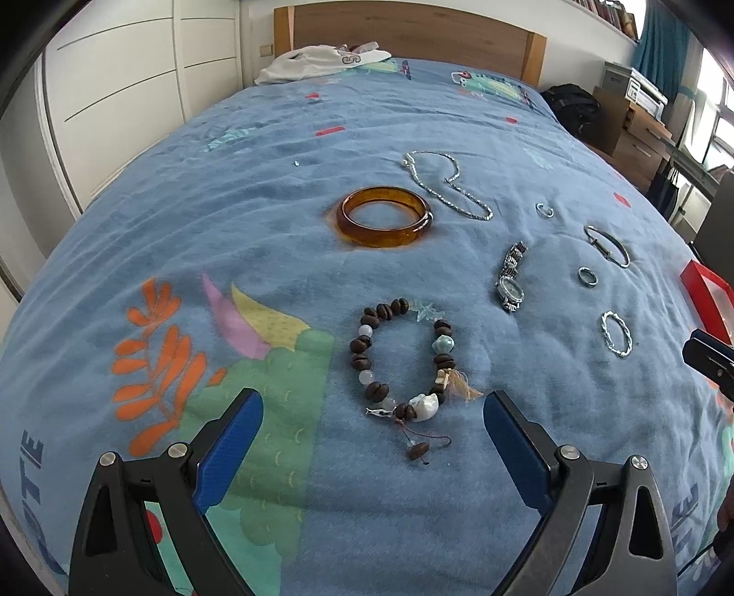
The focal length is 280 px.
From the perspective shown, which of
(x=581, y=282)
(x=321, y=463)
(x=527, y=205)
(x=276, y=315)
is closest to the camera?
(x=321, y=463)

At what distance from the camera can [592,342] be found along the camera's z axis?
159mm

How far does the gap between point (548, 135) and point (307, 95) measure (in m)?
0.658

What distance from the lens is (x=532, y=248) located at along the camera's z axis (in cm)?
21.3

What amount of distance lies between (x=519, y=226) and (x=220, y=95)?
1721 mm

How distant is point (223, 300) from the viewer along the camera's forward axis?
0.168 metres

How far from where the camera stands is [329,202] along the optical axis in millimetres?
230

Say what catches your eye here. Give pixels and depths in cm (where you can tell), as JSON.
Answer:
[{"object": "amber bangle", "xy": [384, 223]}, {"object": "watch", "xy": [510, 280], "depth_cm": 19.0}, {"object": "silver chain", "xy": [447, 186]}, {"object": "blue bed", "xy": [275, 257], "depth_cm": 18.8}, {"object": "beaded bracelet", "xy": [404, 362]}]

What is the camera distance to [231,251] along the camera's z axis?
19.0 centimetres

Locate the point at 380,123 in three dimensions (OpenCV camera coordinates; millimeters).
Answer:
(12, -310, 388)

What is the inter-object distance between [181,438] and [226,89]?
1.842 m

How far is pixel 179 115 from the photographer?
0.812 meters

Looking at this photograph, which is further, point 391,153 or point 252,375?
point 391,153

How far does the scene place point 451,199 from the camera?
0.798 ft

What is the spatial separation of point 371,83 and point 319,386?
0.996 m

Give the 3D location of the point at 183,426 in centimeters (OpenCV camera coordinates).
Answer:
(-10.3, 6.2, 11.9)

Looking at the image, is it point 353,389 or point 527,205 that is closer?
point 353,389

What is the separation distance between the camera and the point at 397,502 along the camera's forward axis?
10.8cm
